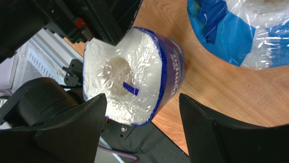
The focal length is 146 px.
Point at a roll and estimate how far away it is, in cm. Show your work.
Location: (136, 85)
Edge pixels: (131, 125), (136, 27)
Size in the image = sqrt((136 - 131)^2 + (125 - 27)^2) = 98 px
Real size ≈ 9.8 cm
Depth = focal length * real size / size in the image = 146 * 9.8 / 98 = 14.6 cm
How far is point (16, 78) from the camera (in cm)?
44.9
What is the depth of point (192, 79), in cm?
22.5
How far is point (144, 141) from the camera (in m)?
0.278
